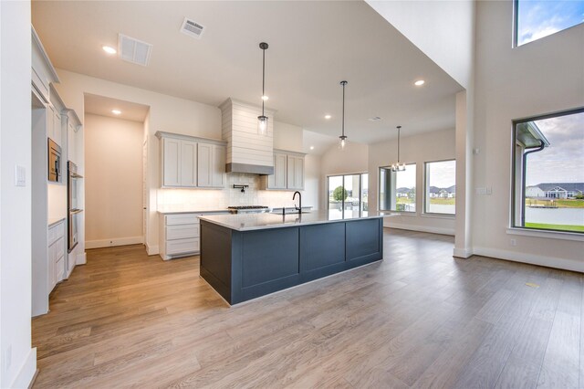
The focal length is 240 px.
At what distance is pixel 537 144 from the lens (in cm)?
430

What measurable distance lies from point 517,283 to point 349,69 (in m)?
3.94

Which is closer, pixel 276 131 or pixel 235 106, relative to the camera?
pixel 235 106

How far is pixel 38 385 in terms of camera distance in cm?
150

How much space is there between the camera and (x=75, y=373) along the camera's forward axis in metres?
1.60

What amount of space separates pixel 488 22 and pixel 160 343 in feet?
24.1

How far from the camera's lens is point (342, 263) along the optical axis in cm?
363

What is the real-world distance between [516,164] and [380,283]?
3692mm

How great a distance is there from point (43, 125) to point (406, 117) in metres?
6.71

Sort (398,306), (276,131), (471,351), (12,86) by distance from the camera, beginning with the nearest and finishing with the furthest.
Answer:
(12,86) → (471,351) → (398,306) → (276,131)

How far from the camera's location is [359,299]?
275cm

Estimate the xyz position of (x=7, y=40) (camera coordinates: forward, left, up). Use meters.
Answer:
(1.33, 1.60, 0.86)

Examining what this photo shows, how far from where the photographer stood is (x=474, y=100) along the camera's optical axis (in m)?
4.79

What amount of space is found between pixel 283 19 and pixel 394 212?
7.35m

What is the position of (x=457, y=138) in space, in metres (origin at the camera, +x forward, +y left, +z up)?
(4.69, -3.27, 1.11)

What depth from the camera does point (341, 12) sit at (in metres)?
2.61

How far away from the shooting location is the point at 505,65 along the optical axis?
447 centimetres

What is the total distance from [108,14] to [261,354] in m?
3.85

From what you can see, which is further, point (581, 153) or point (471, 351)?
point (581, 153)

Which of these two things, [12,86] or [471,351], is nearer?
[12,86]

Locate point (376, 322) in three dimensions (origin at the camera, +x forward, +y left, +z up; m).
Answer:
(2.25, -0.80, -1.22)

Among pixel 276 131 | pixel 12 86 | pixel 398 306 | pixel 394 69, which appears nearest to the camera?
pixel 12 86

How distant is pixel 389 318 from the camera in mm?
2336
